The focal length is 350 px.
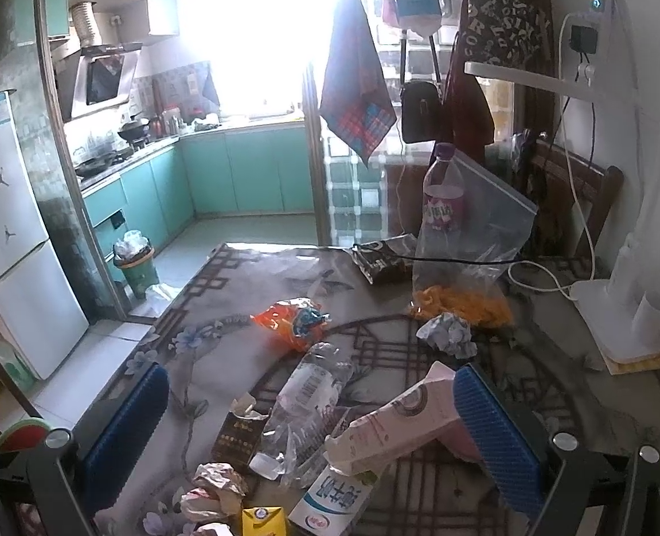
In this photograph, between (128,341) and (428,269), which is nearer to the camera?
(428,269)

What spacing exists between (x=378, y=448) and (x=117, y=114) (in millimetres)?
3159

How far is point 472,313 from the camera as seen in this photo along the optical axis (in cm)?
49.1

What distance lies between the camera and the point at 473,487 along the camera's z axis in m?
0.295

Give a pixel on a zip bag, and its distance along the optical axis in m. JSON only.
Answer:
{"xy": [471, 250], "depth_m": 0.515}

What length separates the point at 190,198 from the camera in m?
2.830

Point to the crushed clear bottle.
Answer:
[311, 393]

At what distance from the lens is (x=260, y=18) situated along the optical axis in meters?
2.410

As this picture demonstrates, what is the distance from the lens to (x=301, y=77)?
1.002 metres

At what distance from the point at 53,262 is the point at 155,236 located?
0.979 metres

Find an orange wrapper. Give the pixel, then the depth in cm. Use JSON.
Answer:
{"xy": [288, 321], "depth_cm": 48.5}

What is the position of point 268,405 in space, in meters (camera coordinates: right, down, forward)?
(-0.076, 0.173, 0.417)

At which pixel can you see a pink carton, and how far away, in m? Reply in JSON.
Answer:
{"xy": [402, 419], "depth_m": 0.287}

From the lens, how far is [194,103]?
288.1cm

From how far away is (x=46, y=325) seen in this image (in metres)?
1.375

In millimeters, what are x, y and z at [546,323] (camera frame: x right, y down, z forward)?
(353, 89, 490)

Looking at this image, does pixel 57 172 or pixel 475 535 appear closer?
pixel 475 535

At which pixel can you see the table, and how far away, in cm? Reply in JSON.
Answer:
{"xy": [207, 284], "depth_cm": 66.7}

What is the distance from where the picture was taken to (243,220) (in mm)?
2819

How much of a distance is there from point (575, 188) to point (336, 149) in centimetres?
75.4

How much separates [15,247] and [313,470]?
174.0 centimetres

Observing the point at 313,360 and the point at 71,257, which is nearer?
the point at 313,360
